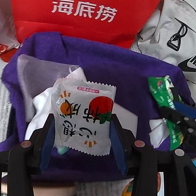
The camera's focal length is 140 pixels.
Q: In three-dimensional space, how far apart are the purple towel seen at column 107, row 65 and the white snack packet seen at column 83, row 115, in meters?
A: 0.161 m or so.
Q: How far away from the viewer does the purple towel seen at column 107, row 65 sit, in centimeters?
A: Depth: 25.4 cm.
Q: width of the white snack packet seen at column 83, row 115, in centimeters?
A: My estimate is 4.8 cm.
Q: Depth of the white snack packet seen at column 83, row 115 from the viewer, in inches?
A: 4.3 in from the camera.
